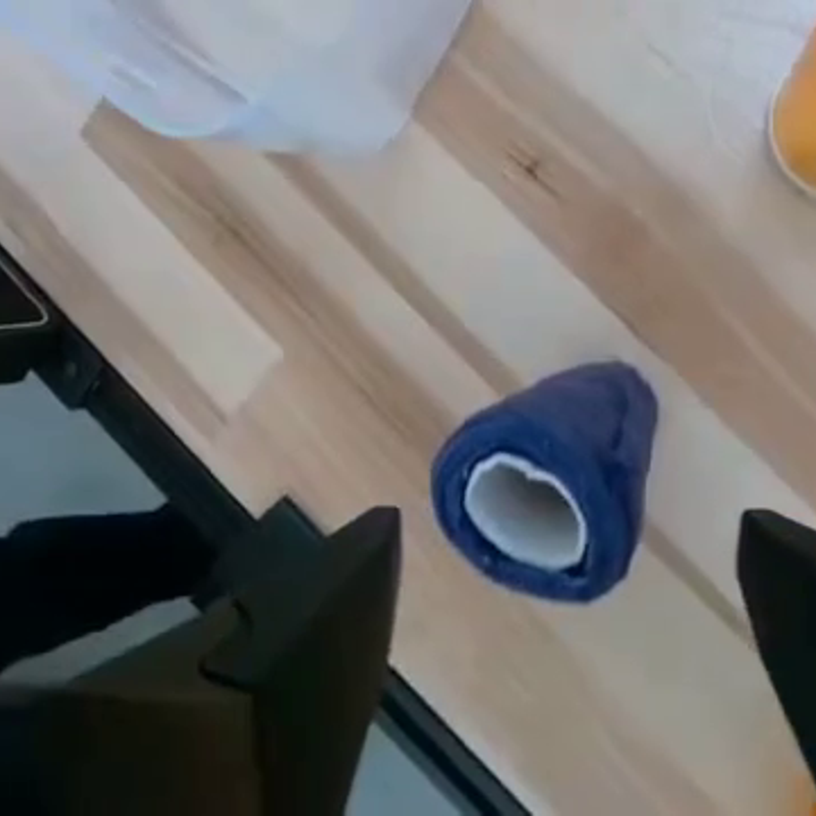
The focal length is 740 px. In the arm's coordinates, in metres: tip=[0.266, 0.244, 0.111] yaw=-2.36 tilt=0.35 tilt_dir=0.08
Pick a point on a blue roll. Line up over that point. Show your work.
Blue roll: pixel (538, 472)
Where the gripper would land: (592, 508)
Gap right in the picture: about -0.009 m
Gap up in the picture: about 0.005 m
Picture right, in the arm's axes = (cos(yaw), sin(yaw)) = (cos(-2.36), sin(-2.36)) = (-0.710, -0.704)
Picture up, in the arm's axes = (-sin(yaw), cos(yaw)) = (0.704, -0.710)
Move = gap right * picture right + gap up * picture up = -0.009 * (-0.710, -0.704) + 0.005 * (0.704, -0.710) = (0.010, 0.003) m
New position = tip + move = (0.266, 0.244) + (0.010, 0.003) = (0.276, 0.247) m
Length of the move = sqrt(0.010^2 + 0.003^2) = 0.010 m
Lined up already (within 0.02 m)? 0.010 < 0.02, so yes
